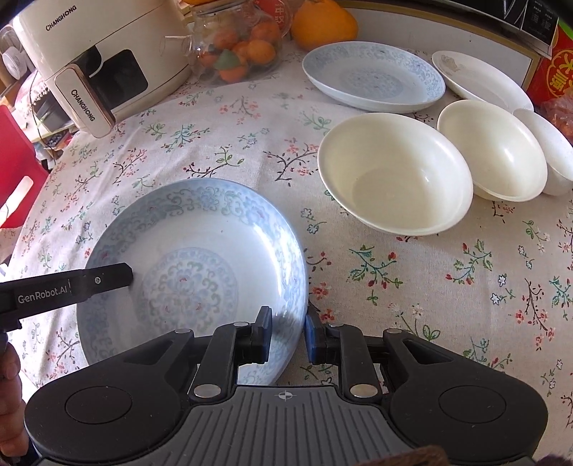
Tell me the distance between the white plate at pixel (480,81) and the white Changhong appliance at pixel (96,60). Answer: Approximately 56 cm.
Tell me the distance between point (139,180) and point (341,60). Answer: Approximately 30 cm.
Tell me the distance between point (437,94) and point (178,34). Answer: Approximately 34 cm.
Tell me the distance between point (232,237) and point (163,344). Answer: Approximately 10 cm.
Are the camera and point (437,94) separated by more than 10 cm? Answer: Yes.
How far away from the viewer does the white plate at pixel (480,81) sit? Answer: Approximately 28 cm.
